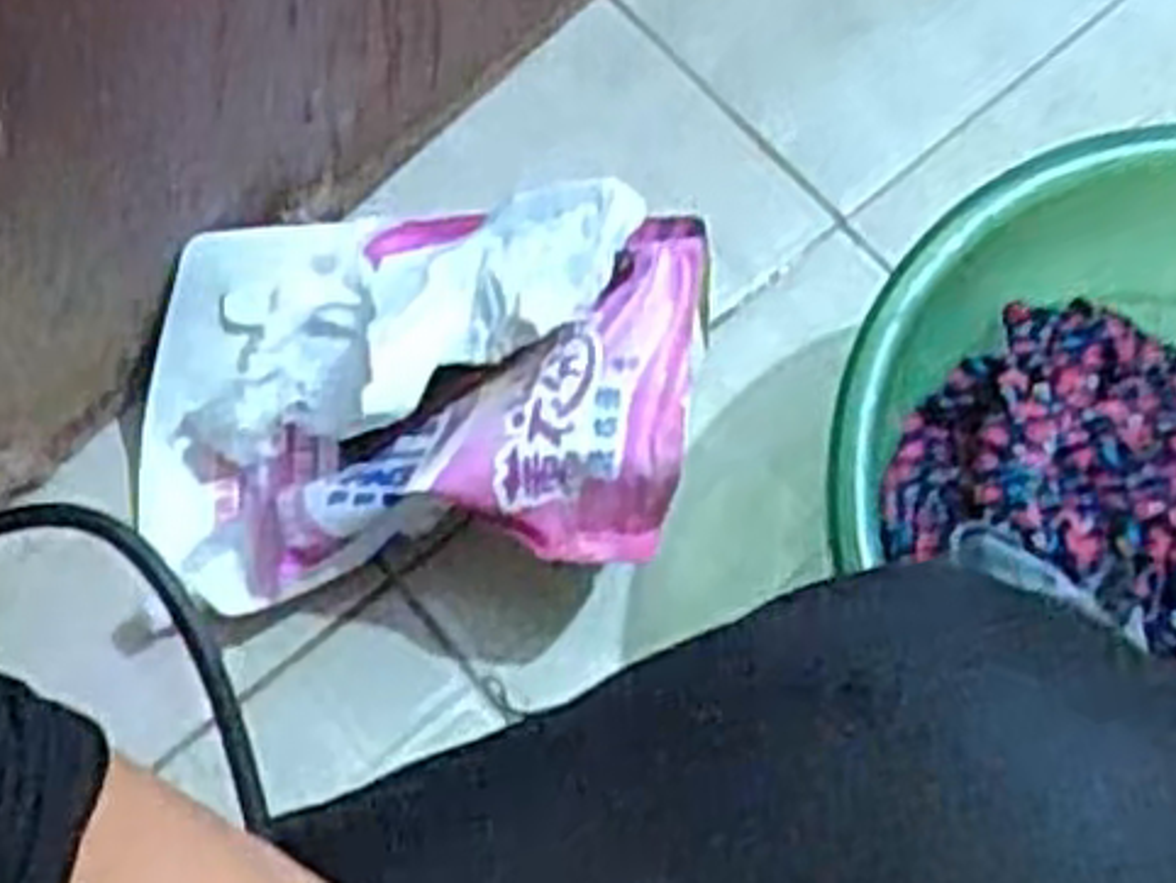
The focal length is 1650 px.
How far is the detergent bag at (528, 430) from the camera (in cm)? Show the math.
Edge pixels: (139, 427), (702, 351)
True span ≈ 26.4 cm
Span in pixels = √((702 - 139)² + (427 - 351)²) = 568 px
Distance = focal length · true span / span in pixels = 1650 · 26.4 / 568 = 76.7 cm
